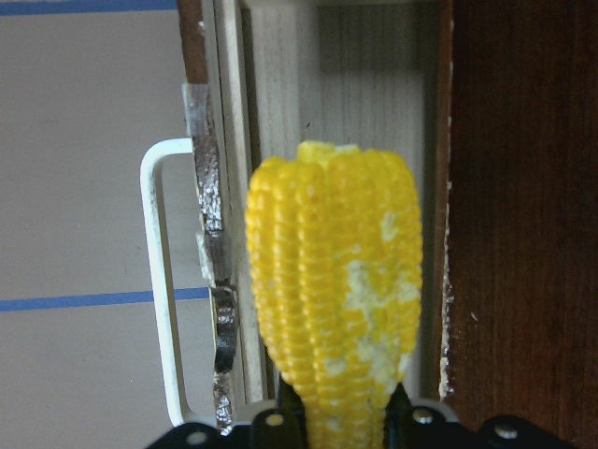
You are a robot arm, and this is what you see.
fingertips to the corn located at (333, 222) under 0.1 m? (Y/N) Y
